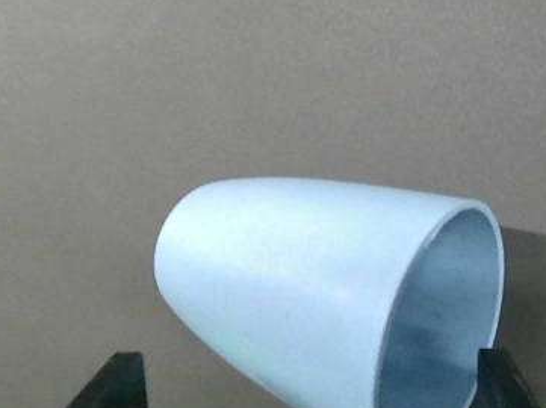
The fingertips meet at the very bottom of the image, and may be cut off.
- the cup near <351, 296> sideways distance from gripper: 1 cm to the right
